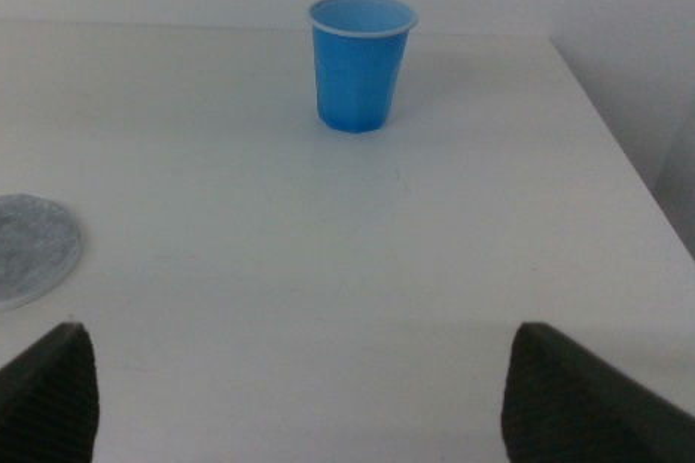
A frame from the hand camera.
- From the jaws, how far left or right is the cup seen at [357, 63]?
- right 51 mm
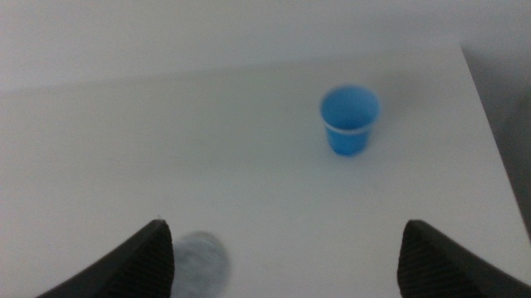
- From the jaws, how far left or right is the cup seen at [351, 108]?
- right 101 mm
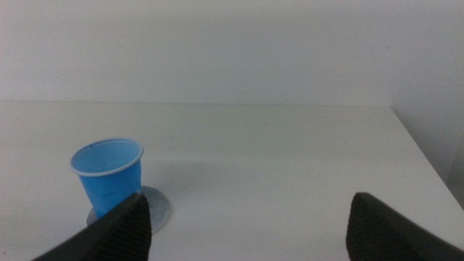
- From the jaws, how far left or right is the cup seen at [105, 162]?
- left 144 mm
